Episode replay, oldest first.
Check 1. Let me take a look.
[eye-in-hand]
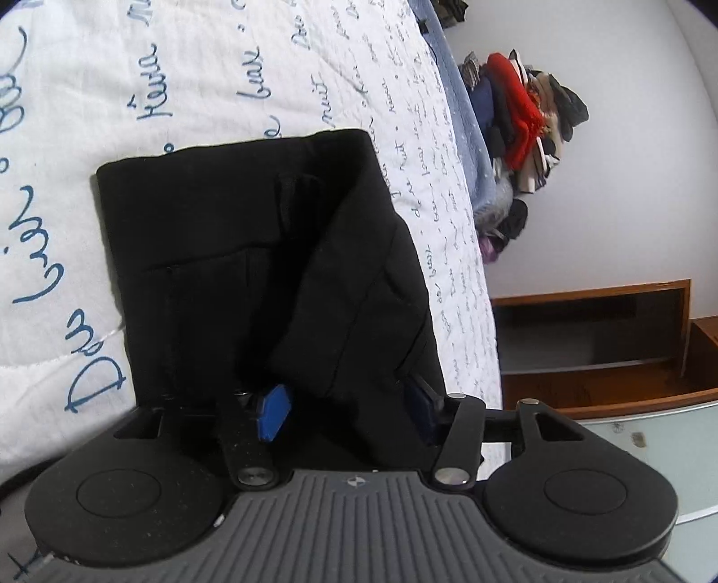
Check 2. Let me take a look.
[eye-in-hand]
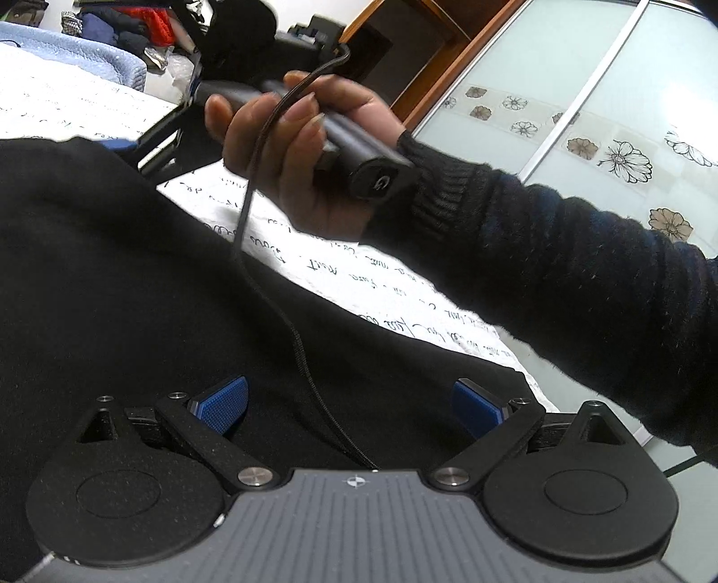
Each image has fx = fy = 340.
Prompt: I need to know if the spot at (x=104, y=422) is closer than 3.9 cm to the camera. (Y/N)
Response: N

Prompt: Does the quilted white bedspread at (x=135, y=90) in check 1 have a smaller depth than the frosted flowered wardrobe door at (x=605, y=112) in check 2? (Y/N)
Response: Y

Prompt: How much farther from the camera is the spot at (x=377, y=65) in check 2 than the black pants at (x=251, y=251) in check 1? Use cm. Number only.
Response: 290.6

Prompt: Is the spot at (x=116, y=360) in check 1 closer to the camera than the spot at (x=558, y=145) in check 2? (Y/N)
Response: Y

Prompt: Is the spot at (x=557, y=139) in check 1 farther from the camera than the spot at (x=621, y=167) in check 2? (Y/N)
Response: Y

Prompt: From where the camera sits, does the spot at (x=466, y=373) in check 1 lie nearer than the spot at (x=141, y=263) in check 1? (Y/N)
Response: N

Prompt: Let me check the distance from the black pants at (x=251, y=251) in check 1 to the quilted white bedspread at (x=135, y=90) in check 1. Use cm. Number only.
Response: 9.1

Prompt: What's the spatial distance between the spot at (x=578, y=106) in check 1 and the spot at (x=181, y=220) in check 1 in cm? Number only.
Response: 226.0

